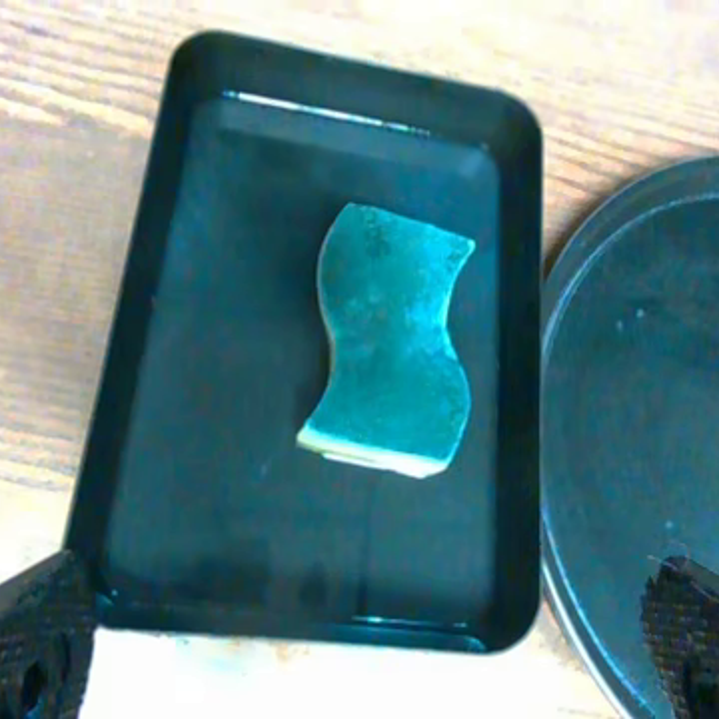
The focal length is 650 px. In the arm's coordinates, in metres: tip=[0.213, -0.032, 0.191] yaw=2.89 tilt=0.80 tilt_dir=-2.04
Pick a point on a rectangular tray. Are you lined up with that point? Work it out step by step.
Rectangular tray: pixel (128, 360)
Going straight down, the gripper lands at: (268, 577)
Gap right in the picture: about -0.066 m
Gap up in the picture: about 0.089 m
Picture right, in the arm's axes = (cos(yaw), sin(yaw)) = (cos(2.89), sin(2.89)) = (-0.969, 0.249)
Picture up, in the arm's axes = (-sin(yaw), cos(yaw)) = (-0.249, -0.969)
Move = gap right * picture right + gap up * picture up = -0.066 * (-0.969, 0.249) + 0.089 * (-0.249, -0.969) = (0.042, -0.103) m
New position = tip + move = (0.213, -0.032) + (0.042, -0.103) = (0.255, -0.135) m
Distance to move = sqrt(0.042^2 + (-0.103)^2) = 0.111 m
Lined up (within 0.02 m)? 0.111 >= 0.02, so no
